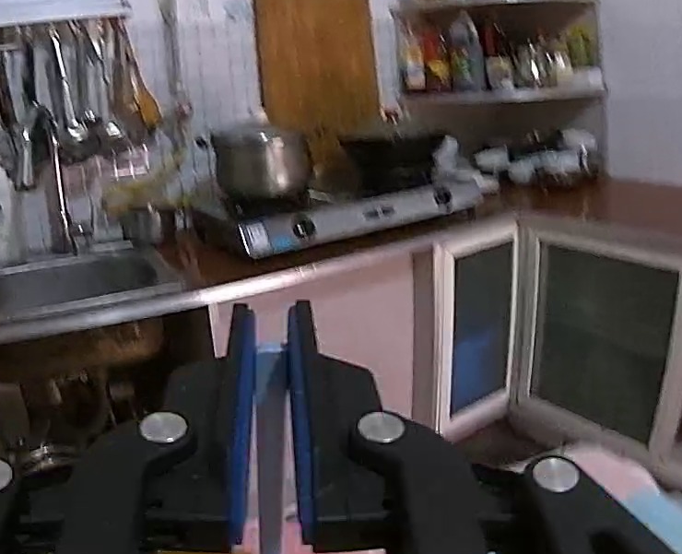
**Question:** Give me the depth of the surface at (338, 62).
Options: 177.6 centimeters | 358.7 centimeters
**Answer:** 177.6 centimeters

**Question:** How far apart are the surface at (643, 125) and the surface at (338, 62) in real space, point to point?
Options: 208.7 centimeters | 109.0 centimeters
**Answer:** 109.0 centimeters

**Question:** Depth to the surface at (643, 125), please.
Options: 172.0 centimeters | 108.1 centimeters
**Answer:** 172.0 centimeters

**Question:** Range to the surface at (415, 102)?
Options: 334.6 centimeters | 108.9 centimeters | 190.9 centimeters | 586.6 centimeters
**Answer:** 190.9 centimeters

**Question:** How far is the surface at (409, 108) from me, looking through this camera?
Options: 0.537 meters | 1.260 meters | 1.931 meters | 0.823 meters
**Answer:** 1.931 meters

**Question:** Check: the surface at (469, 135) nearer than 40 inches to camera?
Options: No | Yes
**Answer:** No

